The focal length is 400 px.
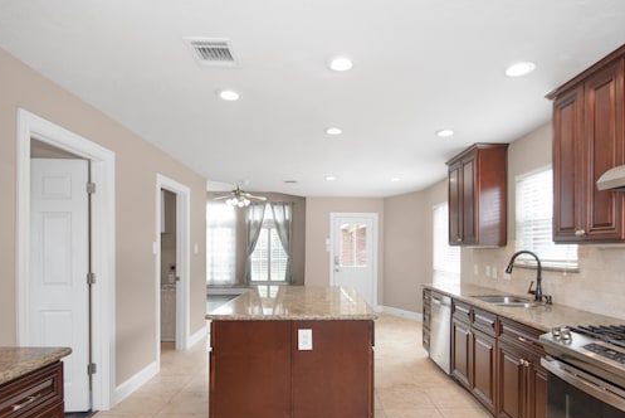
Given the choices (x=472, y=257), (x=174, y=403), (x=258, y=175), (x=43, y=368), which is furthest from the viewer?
(x=258, y=175)

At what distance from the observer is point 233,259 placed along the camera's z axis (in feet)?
28.8

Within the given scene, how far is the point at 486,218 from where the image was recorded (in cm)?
384

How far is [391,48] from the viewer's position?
2.09 m

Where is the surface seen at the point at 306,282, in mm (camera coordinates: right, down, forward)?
(-109, 1489, 8040)

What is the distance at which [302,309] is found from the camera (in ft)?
9.08

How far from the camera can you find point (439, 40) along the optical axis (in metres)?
2.00

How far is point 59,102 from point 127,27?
45.2 inches

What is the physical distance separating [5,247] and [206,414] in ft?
6.20

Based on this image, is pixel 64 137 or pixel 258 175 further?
pixel 258 175

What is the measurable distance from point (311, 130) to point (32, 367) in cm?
267

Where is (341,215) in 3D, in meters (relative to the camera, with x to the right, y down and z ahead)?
(0.59, 0.15, 7.94)

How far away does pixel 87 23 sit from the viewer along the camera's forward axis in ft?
6.51

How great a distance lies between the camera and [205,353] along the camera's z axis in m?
5.01

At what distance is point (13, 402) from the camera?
4.66 ft

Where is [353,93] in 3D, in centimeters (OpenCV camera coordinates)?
(29, -77, 272)

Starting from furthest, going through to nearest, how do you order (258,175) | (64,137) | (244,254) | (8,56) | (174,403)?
(244,254) > (258,175) > (174,403) > (64,137) > (8,56)

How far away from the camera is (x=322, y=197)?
8013 mm

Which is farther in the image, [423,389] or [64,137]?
[423,389]

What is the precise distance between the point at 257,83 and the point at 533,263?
273 centimetres

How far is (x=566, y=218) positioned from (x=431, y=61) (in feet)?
4.32

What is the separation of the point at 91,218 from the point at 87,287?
0.55 meters

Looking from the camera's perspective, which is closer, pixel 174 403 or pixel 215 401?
pixel 215 401
